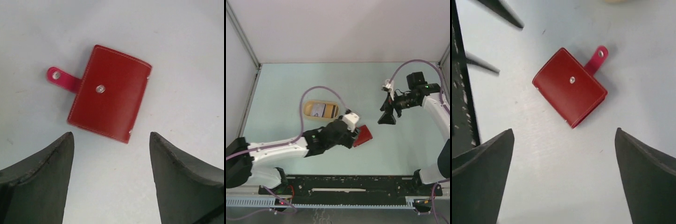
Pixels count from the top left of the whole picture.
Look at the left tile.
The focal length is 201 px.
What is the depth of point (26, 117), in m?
0.262
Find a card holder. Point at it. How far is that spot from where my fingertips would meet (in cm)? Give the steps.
Where the fingertips would meet: at (111, 136), depth ~ 14.9 cm
Card holder: at (110, 100), depth ~ 24.0 cm
Ahead = object depth - fingertip depth = 24.0 - 14.9 = 9.1 cm
Right of the fingertips ~ -0.3 cm
Down from the fingertips ~ -3.3 cm
Distance = sqrt(ahead**2 + right**2 + down**2) = sqrt(9.1**2 + (-0.3)**2 + (-3.3)**2) = 9.7 cm
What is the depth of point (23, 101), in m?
0.264
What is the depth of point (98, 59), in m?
0.243
